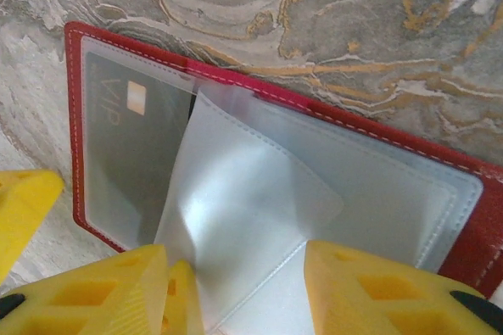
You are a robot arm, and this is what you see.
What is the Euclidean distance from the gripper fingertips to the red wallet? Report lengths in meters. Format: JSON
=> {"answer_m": 0.062}
